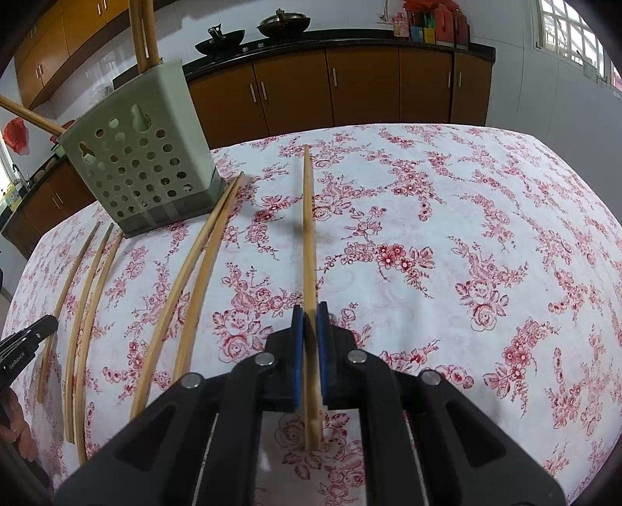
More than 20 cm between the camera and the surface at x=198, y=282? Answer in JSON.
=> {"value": false}
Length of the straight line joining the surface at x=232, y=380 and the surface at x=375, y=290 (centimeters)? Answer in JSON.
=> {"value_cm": 9.6}
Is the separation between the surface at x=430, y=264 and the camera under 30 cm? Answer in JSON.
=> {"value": true}
